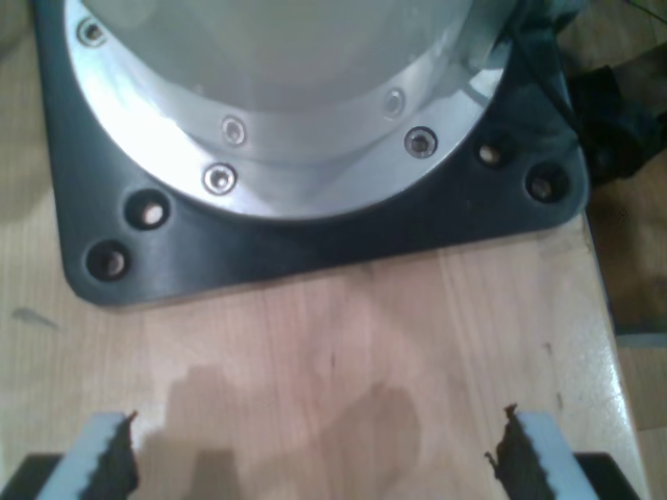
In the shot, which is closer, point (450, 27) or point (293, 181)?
point (450, 27)

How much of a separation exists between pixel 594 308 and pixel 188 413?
11.6cm

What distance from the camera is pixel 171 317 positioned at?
0.586ft

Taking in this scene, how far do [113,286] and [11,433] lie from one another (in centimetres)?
4.8

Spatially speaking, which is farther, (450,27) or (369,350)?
(369,350)

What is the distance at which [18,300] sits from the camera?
0.588ft

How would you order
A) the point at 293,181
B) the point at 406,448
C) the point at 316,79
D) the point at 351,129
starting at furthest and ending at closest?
the point at 406,448
the point at 293,181
the point at 351,129
the point at 316,79

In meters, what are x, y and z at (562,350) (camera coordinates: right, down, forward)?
(0.063, 0.027, 0.178)

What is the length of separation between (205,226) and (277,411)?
0.179 ft

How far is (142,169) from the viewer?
16.7cm

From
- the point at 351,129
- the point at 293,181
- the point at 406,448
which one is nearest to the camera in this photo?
the point at 351,129

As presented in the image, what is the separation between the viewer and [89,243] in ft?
0.576

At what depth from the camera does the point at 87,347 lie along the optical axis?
0.582ft

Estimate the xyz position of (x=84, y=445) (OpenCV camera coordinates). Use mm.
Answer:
(-44, 33, 113)

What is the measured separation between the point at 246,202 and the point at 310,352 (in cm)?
4.6

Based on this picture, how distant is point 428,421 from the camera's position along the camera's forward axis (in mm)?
175

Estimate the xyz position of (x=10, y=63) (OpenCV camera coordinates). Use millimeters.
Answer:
(-95, -57, 189)

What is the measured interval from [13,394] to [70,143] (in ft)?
0.233

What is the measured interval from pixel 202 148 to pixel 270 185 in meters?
0.022

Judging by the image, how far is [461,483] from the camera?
173mm

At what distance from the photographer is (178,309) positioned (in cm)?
17.9

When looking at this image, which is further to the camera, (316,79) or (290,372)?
(290,372)

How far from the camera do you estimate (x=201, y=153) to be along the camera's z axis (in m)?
0.138
